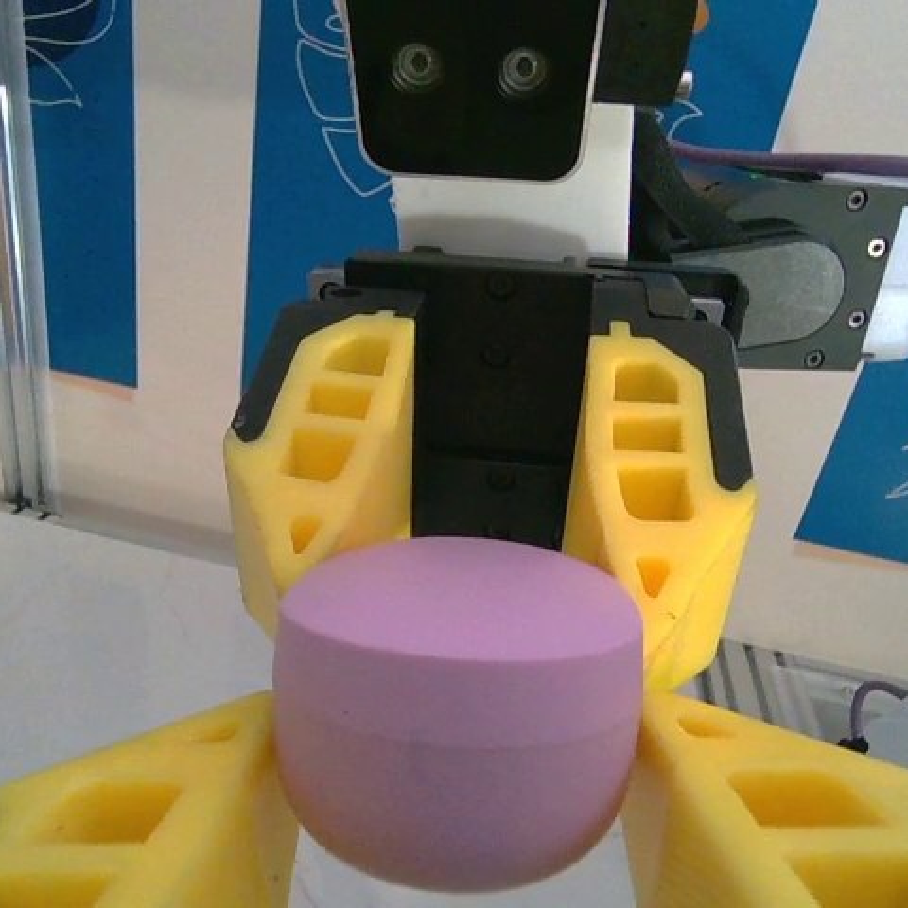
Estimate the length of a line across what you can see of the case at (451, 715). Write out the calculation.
True size: about 3.6 cm
Edges: (275, 715), (642, 715)
Apparent size = 642 - 275 = 367 px
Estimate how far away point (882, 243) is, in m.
0.218
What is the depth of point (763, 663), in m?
0.712
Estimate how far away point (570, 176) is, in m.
0.137
